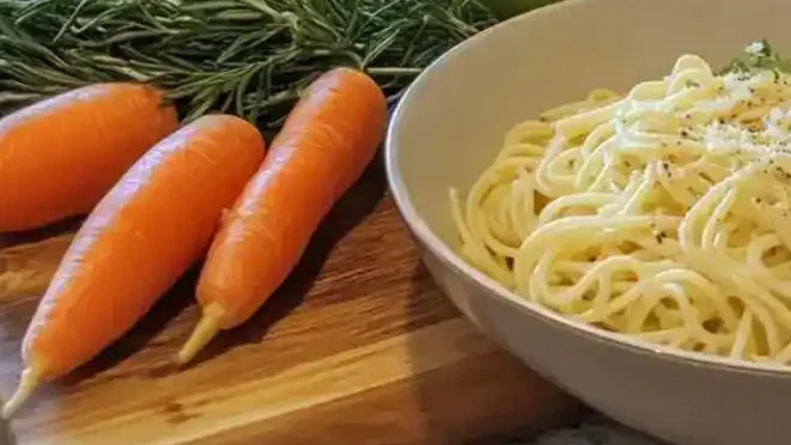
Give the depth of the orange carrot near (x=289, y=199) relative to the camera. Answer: 679 millimeters
